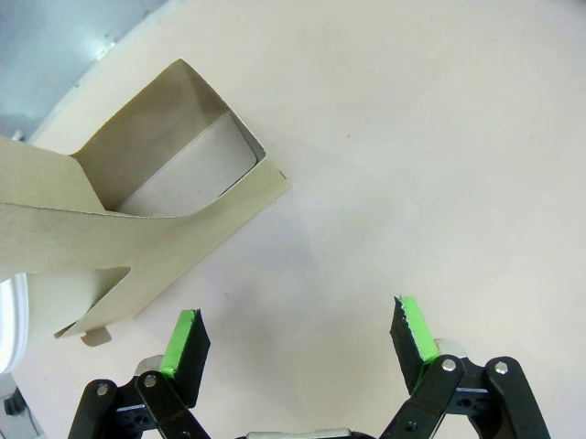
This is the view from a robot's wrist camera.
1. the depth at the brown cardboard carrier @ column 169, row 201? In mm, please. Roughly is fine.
256mm
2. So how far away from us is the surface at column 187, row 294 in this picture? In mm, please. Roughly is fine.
248mm
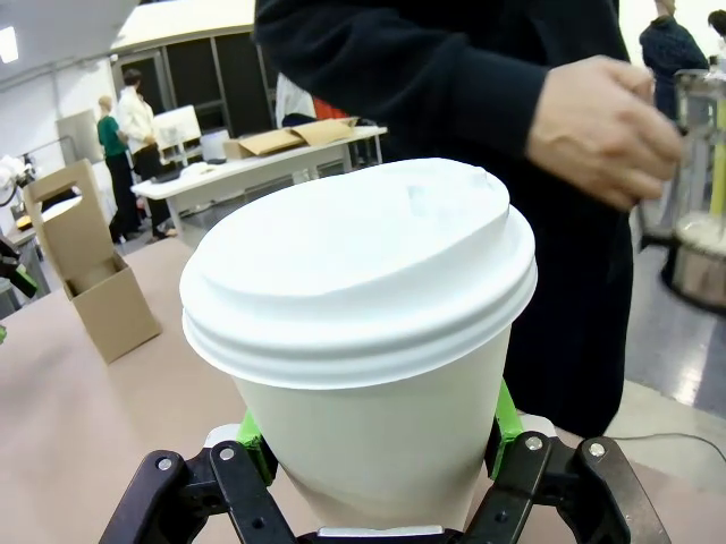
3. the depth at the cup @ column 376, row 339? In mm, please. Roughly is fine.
64mm
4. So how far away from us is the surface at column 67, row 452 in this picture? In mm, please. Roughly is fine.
287mm
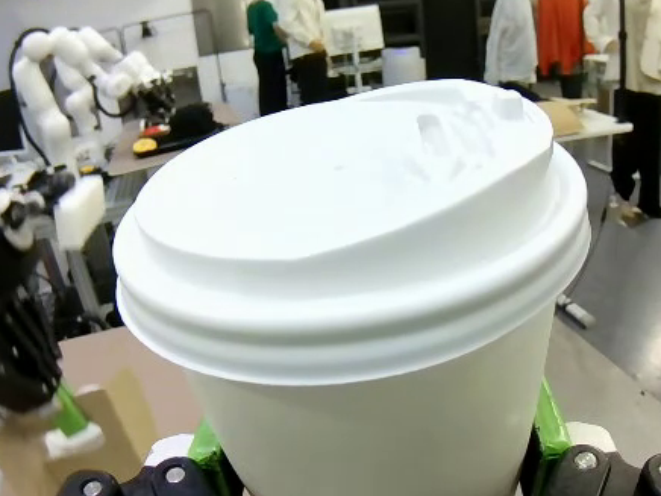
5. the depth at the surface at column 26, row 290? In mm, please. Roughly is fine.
336mm
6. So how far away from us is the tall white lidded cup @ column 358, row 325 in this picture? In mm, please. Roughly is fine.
63mm
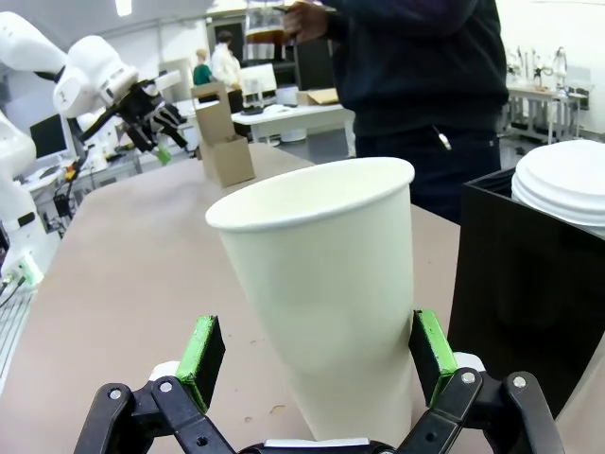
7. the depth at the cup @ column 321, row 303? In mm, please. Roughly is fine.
108mm
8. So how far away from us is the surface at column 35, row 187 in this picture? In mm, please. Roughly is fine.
1780mm
